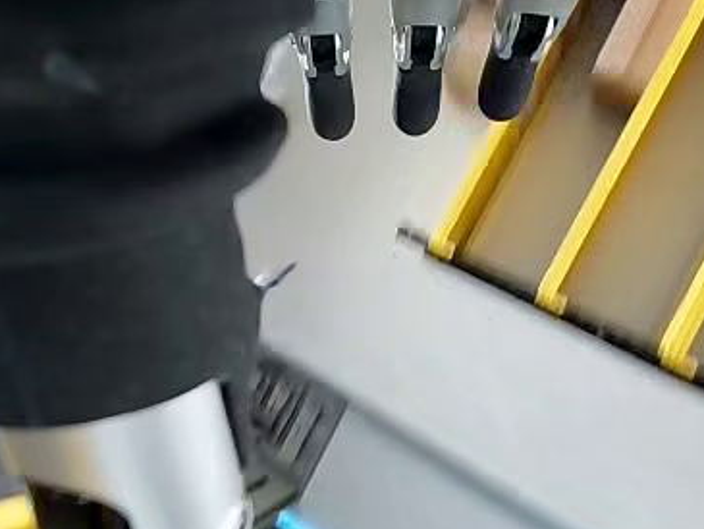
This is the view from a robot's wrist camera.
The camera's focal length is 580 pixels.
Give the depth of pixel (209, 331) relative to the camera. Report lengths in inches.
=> 2.8 inches
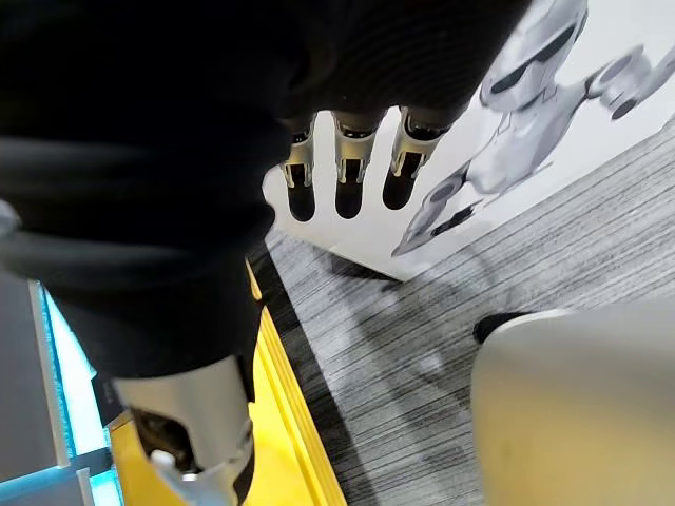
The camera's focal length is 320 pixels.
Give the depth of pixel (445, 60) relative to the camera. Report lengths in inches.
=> 2.4 inches
